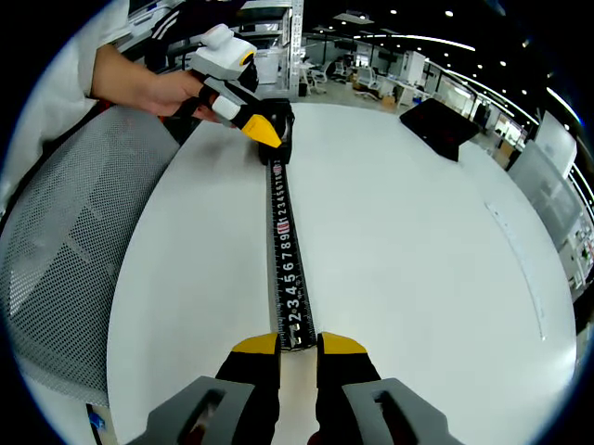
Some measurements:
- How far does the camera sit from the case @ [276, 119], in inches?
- Looks like 8.6 in.
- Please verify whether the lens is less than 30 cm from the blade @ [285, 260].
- Yes
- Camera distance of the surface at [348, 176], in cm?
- 25.5 cm, roughly.
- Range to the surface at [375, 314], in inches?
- Around 5.7 in.
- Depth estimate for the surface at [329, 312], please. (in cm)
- 14.6 cm.
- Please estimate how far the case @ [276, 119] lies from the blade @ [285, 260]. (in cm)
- I get 18.2 cm.
